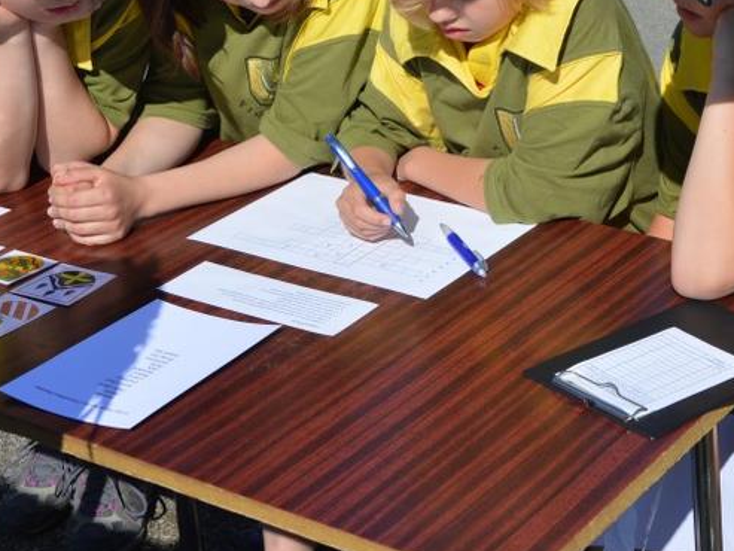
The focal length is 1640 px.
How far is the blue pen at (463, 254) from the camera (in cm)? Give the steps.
Edge pixels: (439, 227), (488, 271)
Physical size across the view ≈ 9.6 cm
Size in pixels = √((488 − 439)² + (271 − 227)²) = 66 px
Distance = focal length × physical size ÷ size in pixels = 1640 × 9.6 ÷ 66 = 238.5 cm
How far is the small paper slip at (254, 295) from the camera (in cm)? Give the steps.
Edge pixels: (175, 277), (357, 322)
Physical size across the view ≈ 26.5 cm
Size in pixels = √((357 − 175)² + (322 − 277)²) = 187 px
Distance = focal length × physical size ÷ size in pixels = 1640 × 26.5 ÷ 187 = 232.4 cm
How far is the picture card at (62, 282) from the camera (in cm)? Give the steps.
Edge pixels: (11, 292), (113, 275)
Physical size across the view ≈ 15.1 cm
Size in pixels = √((113 − 11)² + (292 − 275)²) = 103 px
Distance = focal length × physical size ÷ size in pixels = 1640 × 15.1 ÷ 103 = 240.4 cm
